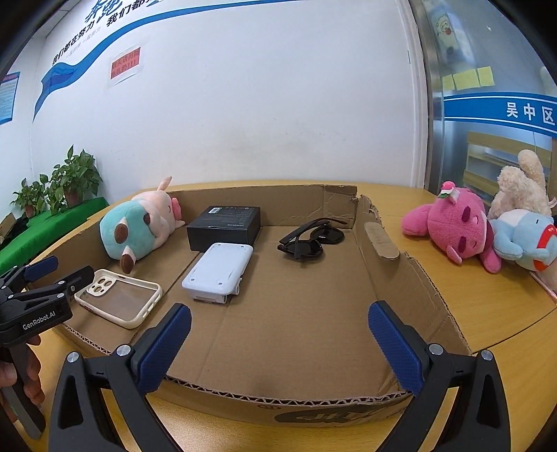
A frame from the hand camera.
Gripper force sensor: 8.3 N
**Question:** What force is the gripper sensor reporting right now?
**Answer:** The gripper force sensor reads 8.3 N.

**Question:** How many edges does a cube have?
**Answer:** Twelve edges

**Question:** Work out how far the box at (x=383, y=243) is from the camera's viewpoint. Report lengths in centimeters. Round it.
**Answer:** 20cm.

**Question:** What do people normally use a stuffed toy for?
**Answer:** Playing and cuddling

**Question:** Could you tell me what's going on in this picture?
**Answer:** A gripper with blue-padded fingers faces an open cardboard box holding a plush toy and a few other items on a wooden table, with more stuffed toys off to the right.

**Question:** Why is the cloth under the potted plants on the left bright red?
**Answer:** The cloth under the plants is actually green, not red.

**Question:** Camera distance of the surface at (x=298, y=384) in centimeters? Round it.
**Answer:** 14cm.

